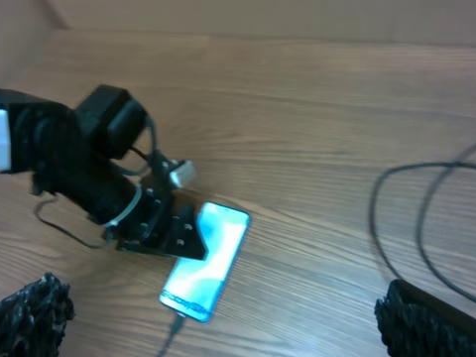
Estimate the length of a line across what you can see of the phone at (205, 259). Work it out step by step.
Real size ≈ 15.7 cm
Edge pixels: (182, 314), (228, 207)
Apparent size = √((228 - 182)² + (314 - 207)²) = 116 px
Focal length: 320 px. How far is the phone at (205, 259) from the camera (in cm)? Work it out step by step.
Distance from the camera = focal length × real size / apparent size = 320 × 15.7 / 116 = 43.3 cm
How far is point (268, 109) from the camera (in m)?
0.570
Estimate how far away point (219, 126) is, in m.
0.575
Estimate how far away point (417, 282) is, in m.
0.379
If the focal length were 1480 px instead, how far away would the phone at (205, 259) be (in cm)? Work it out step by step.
Distance from the camera = focal length × real size / apparent size = 1480 × 15.7 / 116 = 200.3 cm
